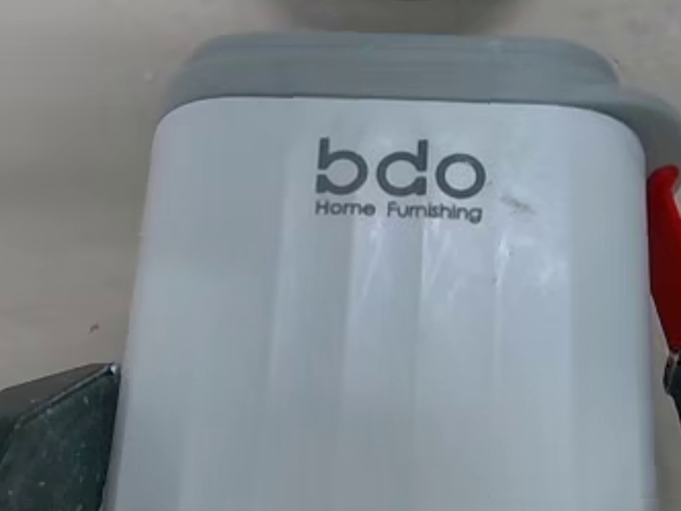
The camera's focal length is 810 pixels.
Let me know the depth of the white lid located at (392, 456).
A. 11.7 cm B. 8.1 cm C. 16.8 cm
B
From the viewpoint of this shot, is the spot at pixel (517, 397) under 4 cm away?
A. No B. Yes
A
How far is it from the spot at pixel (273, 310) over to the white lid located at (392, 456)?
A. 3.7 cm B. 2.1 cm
B
